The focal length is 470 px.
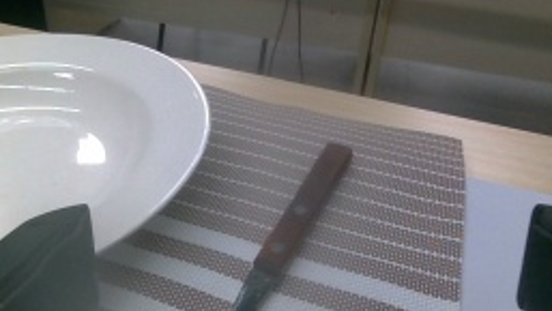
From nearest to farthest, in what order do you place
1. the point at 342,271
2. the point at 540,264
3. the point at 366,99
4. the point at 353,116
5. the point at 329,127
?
the point at 540,264 < the point at 342,271 < the point at 329,127 < the point at 353,116 < the point at 366,99

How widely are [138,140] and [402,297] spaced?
0.483ft

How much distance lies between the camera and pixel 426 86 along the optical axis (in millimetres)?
1639

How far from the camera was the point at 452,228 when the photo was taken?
0.226 metres

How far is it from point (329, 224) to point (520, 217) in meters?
0.098

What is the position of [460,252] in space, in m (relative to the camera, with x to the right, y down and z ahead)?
(0.085, 0.045, 0.214)

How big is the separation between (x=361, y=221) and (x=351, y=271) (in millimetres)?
33

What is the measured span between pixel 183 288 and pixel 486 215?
15.4 cm

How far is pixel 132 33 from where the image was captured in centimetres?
197.2

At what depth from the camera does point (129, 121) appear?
255mm

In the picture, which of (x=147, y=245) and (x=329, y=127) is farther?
(x=329, y=127)

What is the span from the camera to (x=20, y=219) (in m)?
0.210

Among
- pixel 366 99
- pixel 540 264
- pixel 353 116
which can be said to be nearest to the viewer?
pixel 540 264

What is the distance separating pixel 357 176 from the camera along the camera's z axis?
257 millimetres

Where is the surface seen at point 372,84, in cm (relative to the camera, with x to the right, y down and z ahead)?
(29.8, -21.6, 147.2)

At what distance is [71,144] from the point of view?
0.838 ft

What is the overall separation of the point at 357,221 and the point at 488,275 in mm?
62

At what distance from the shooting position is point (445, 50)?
136.1cm

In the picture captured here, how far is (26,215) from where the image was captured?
0.694ft

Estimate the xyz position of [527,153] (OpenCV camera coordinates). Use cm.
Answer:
(16.7, -0.1, 31.3)

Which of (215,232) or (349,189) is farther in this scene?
(349,189)

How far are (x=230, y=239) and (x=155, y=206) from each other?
0.048 meters

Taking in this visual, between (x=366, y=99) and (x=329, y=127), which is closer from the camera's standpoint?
(x=329, y=127)
